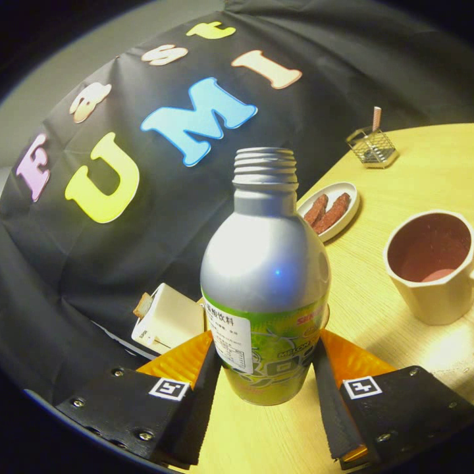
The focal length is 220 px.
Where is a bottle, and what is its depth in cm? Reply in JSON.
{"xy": [264, 276], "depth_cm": 8.1}
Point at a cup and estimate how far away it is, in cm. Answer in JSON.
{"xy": [443, 266], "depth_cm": 18.2}
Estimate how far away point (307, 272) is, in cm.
8.6
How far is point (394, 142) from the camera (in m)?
0.538
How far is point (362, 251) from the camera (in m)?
0.339
